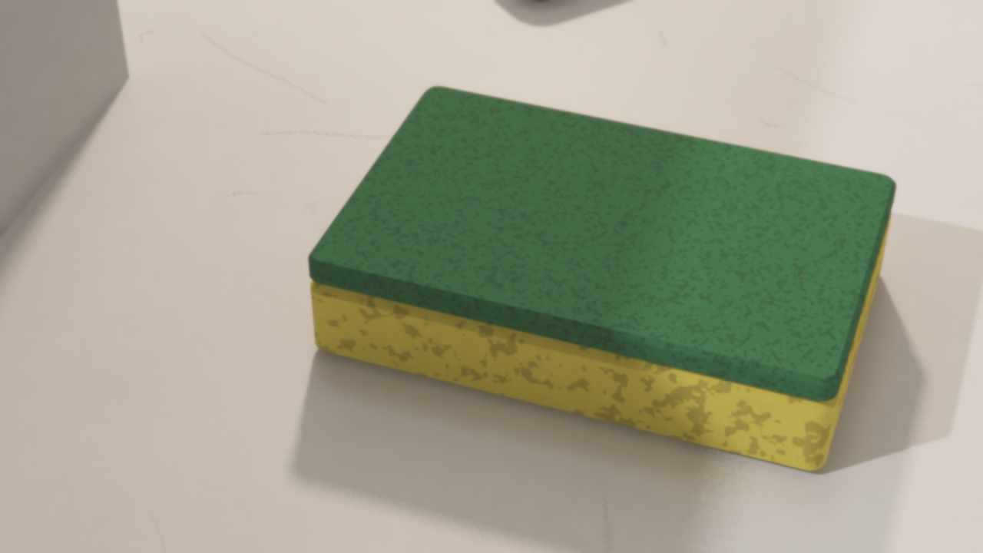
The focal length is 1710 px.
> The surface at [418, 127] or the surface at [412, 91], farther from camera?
The surface at [412, 91]
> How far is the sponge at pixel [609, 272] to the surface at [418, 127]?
2.5 inches
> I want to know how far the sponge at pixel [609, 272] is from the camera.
13.2 inches
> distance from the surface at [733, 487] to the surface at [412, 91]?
6.0 inches
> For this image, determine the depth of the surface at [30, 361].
13.9 inches
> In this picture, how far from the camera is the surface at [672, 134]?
14.7 inches
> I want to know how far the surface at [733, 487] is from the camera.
12.8 inches
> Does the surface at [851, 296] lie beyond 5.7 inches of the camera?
Yes
